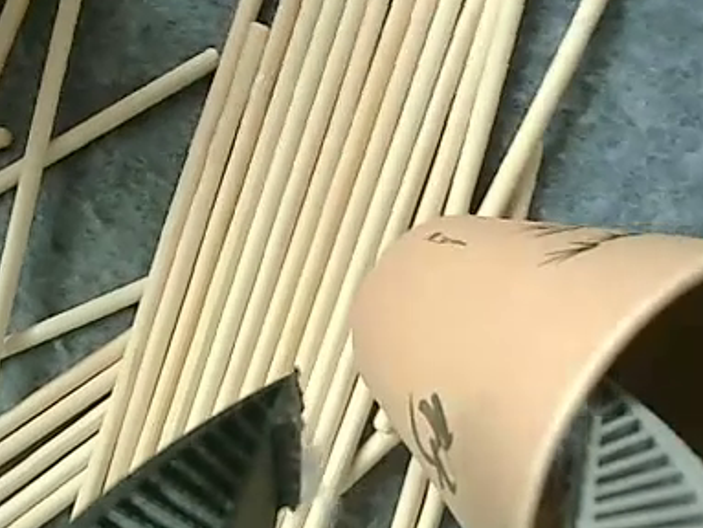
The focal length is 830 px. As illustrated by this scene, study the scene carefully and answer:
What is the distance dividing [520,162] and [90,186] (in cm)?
11.9

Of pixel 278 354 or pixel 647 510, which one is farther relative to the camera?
pixel 278 354

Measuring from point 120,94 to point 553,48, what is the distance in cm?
11.8

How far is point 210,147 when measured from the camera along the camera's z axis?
0.224m

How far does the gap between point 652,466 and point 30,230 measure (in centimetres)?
19.0

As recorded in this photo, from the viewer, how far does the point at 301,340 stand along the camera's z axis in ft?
0.717

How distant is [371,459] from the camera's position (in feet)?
0.707

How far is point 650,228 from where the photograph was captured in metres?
0.208

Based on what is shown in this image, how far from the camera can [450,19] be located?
213mm

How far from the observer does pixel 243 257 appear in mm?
221

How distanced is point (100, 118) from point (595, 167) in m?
0.134

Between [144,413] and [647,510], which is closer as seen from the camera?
[647,510]

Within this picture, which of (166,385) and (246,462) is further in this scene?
(166,385)

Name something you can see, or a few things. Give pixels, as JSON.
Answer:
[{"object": "tipped cup", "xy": [562, 327]}]

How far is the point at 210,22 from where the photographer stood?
22.8cm

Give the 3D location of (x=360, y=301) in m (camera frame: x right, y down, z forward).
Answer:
(0.002, 0.009, 0.202)

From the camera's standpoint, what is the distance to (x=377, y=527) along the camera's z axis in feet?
0.717

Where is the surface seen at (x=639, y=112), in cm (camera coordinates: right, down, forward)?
(7.1, -3.7, 20.9)
